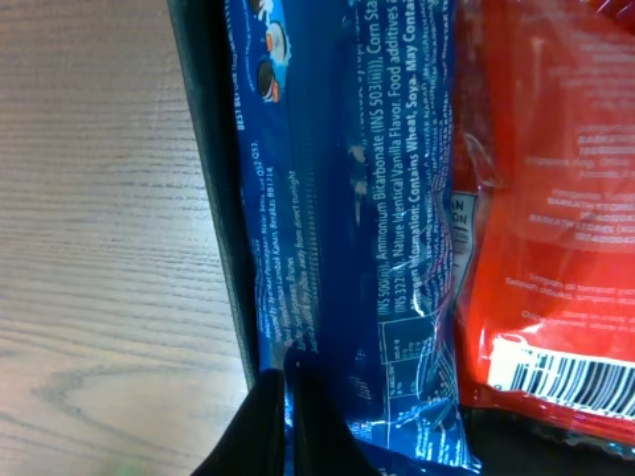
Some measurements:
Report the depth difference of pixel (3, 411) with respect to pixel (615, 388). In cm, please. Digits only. 16.4
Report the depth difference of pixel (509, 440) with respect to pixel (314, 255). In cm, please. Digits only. 2.8
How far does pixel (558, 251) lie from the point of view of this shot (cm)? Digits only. 8.6
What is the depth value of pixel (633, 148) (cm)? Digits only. 7.8
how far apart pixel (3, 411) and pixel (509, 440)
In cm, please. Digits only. 29.4
